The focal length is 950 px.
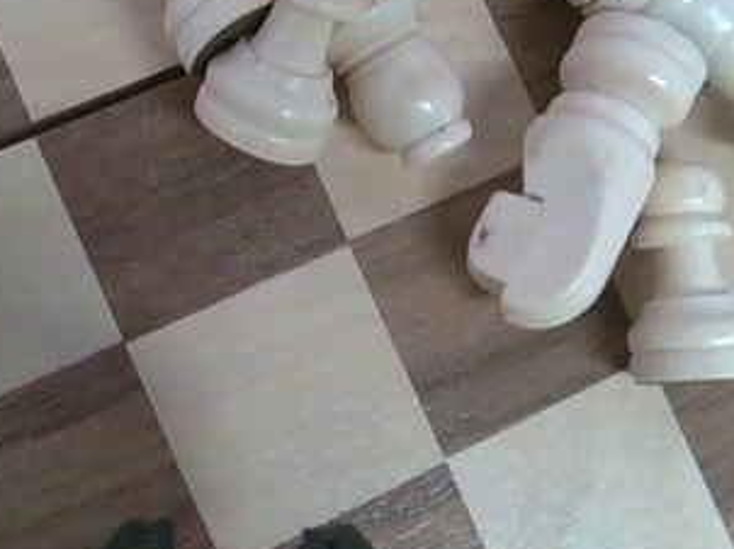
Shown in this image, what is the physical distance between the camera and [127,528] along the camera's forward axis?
0.087m

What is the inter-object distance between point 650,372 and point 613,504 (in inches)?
0.75

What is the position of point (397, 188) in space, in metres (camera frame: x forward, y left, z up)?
(0.123, -0.004, 0.011)

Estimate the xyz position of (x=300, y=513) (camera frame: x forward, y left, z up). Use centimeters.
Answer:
(11.7, 0.8, -2.9)

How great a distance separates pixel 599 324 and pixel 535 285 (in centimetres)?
2.0

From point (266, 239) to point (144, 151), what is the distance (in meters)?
0.019

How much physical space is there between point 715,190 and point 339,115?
0.047 meters

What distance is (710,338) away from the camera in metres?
0.118

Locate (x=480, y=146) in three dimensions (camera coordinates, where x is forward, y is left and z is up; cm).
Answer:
(12.7, -1.4, 1.7)

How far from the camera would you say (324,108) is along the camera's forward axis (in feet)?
0.355

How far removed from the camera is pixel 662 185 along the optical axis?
123 millimetres

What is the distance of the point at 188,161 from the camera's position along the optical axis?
0.117 m

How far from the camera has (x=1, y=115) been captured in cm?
11.1

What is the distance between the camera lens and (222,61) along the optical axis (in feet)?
0.349

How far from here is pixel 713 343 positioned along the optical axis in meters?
0.117

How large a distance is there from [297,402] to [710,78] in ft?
0.218

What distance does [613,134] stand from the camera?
0.375 ft
